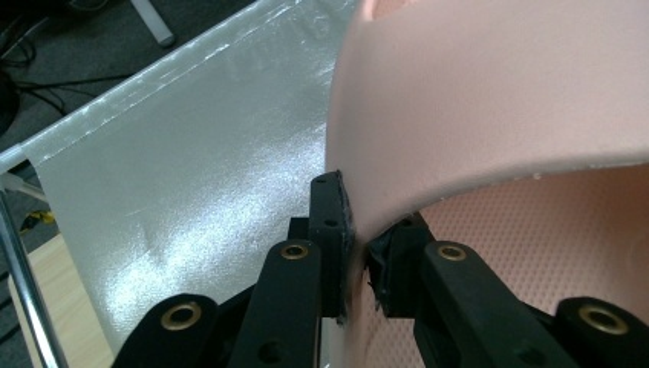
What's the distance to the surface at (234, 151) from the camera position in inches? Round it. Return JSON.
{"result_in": 9}

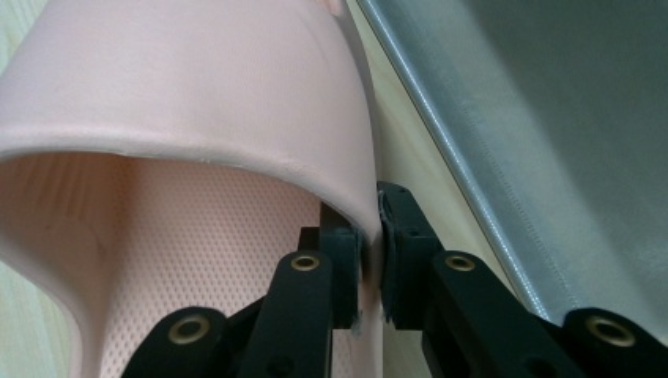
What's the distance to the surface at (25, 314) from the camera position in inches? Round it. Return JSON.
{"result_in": 7}

